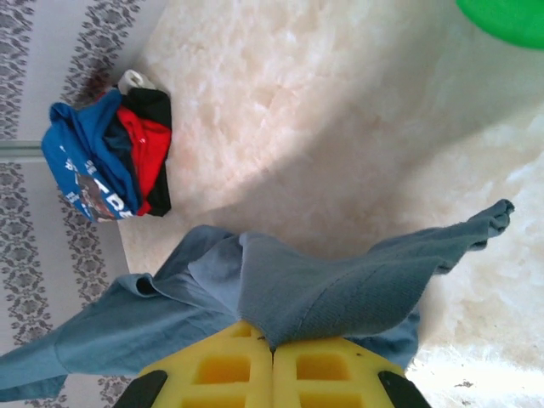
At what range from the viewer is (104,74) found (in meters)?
0.647

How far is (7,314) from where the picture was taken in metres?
0.696

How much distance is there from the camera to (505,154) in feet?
0.749

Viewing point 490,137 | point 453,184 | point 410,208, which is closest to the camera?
point 490,137

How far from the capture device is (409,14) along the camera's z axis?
0.263 metres

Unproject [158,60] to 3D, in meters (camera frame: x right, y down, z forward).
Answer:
(-0.195, -0.252, 0.570)

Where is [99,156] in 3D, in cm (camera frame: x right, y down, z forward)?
(-27.1, -8.0, 52.3)

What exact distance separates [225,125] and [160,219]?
280mm

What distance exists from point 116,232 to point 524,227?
0.885m

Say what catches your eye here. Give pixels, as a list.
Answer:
- fabric (340, 293)

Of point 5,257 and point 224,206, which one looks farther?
point 5,257

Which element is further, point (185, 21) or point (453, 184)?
point (185, 21)

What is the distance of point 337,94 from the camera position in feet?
1.051

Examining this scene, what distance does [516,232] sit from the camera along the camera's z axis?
9.03 inches

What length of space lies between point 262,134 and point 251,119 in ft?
0.092

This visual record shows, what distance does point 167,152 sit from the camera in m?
0.581

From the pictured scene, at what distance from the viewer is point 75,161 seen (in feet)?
1.715

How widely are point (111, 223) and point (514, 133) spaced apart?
0.891 meters
